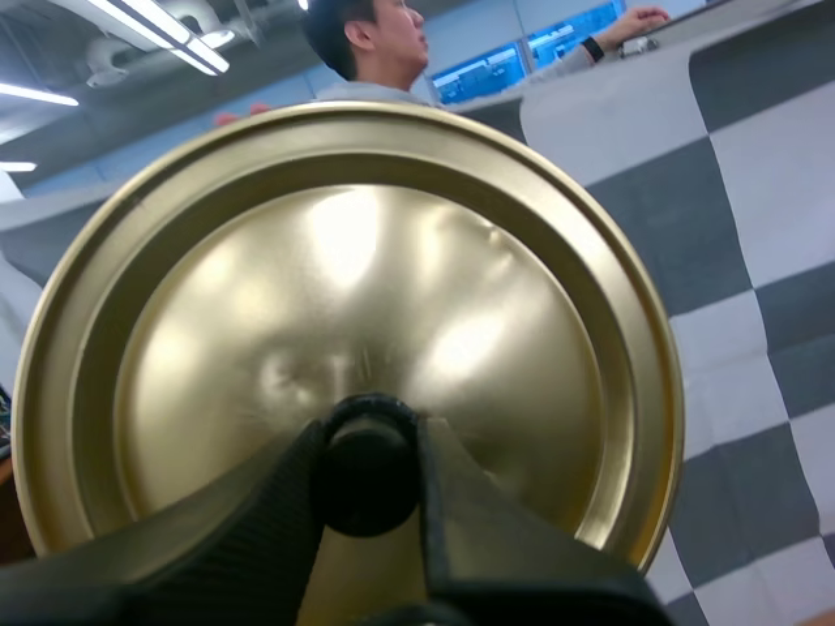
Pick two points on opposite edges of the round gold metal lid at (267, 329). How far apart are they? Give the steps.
True size ≈ 17.8 cm
Opposite edges: (33, 324), (670, 338)
Size in the image = √((670 − 33)² + (338 − 324)²) = 637 px
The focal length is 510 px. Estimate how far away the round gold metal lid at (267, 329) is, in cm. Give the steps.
Depth = focal length × true size / size in the image = 510 × 17.8 / 637 = 14.3 cm
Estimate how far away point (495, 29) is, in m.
5.149
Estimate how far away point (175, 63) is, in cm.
423.0
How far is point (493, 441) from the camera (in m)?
0.154
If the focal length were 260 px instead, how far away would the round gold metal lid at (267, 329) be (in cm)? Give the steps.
Depth = focal length × true size / size in the image = 260 × 17.8 / 637 = 7.3 cm
